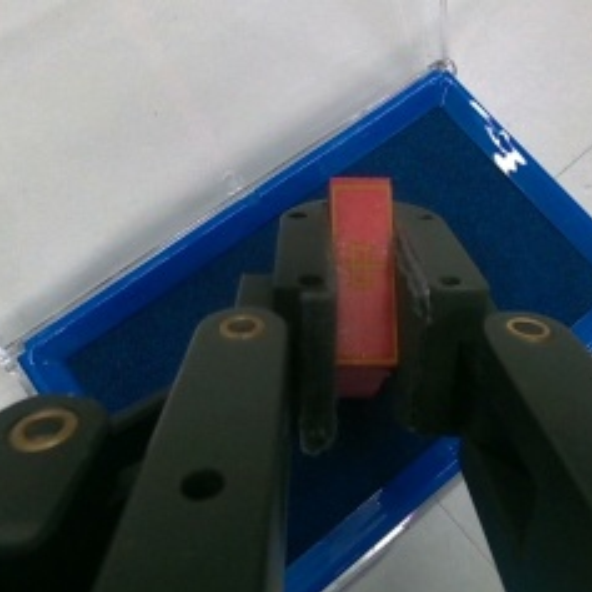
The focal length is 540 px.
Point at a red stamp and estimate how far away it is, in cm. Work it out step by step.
Location: (363, 286)
Edge pixels: (359, 177), (367, 394)
Span in the image = sqrt((367 - 359)**2 + (394 - 177)**2) = 217 px
Real span ~ 4.5 cm
Distance from the camera = focal length * real span / span in the image = 540 * 4.5 / 217 = 11.2 cm
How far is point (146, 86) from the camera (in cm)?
16.3
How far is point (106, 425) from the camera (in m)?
0.065
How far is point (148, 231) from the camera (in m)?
0.149
